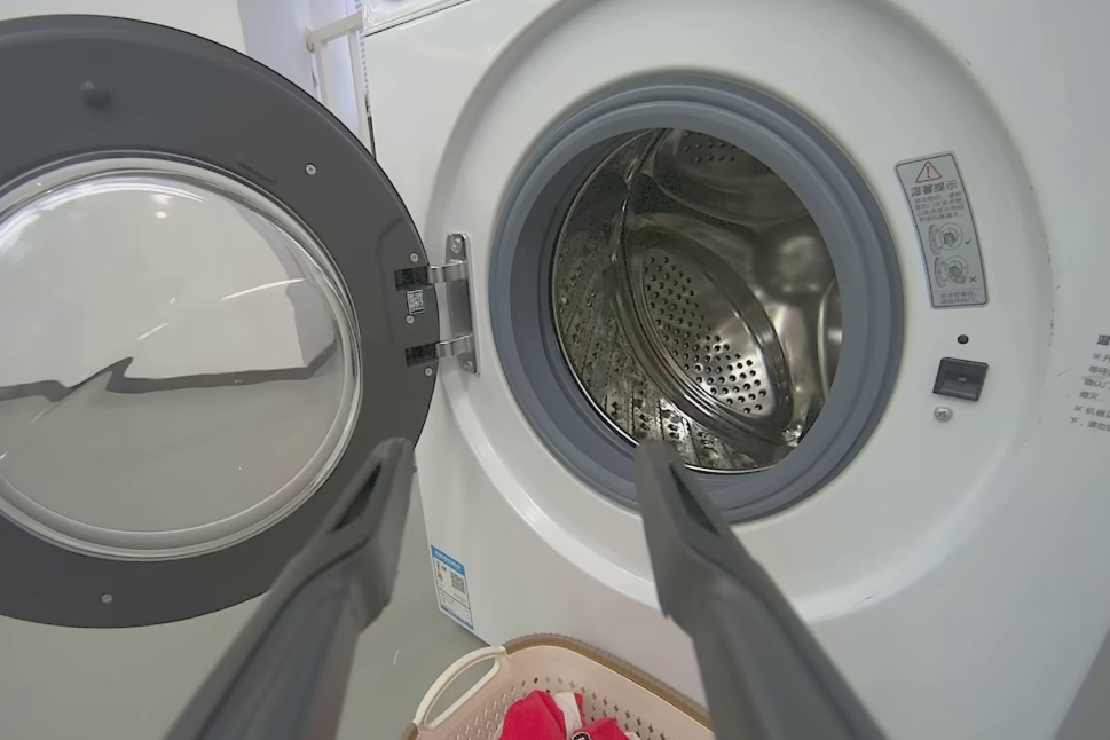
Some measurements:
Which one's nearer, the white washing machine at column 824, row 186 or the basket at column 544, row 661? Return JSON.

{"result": "white washing machine"}

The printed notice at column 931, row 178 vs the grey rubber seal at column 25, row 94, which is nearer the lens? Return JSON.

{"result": "printed notice"}

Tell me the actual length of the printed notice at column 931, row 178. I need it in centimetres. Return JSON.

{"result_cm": 8.2}

